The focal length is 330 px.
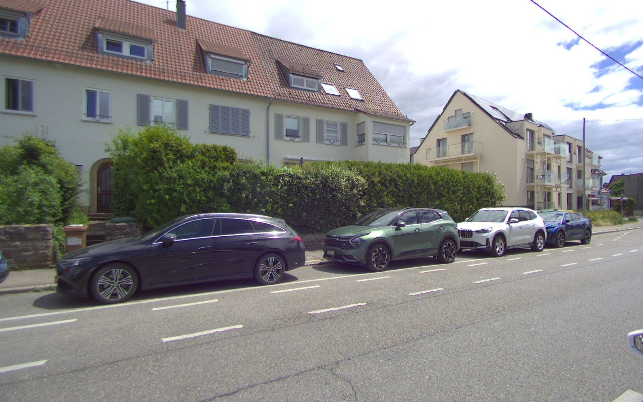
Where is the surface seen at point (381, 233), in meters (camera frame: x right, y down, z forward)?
(1.52, 0.76, 8.63)

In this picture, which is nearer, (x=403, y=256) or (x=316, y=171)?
(x=403, y=256)

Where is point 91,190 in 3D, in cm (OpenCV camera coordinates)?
(-1100, -59, 1559)

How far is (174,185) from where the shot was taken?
9.42m

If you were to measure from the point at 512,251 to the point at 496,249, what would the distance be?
42.7 inches

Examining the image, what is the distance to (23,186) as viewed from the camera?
8.33m

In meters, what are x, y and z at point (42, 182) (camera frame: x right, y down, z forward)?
(-7.56, -0.55, 8.86)

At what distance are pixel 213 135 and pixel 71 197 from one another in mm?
9189

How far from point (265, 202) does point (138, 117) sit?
10.1 m

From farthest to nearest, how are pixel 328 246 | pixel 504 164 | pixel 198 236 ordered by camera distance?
pixel 504 164 > pixel 328 246 > pixel 198 236

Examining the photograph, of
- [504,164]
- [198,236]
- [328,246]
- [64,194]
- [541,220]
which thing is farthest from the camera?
[504,164]

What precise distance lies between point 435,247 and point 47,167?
11346 millimetres

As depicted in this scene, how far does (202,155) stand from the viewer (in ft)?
33.3

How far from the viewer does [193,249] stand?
6259 mm

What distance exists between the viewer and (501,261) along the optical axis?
9673 mm

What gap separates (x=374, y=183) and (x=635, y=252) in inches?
356

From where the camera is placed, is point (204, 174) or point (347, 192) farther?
point (347, 192)

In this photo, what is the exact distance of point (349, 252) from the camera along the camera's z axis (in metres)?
8.25

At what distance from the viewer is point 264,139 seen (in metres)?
19.7

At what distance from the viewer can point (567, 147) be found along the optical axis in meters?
38.0

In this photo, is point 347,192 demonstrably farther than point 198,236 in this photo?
Yes

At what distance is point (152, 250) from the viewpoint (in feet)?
19.4

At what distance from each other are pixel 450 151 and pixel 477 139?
2982 mm
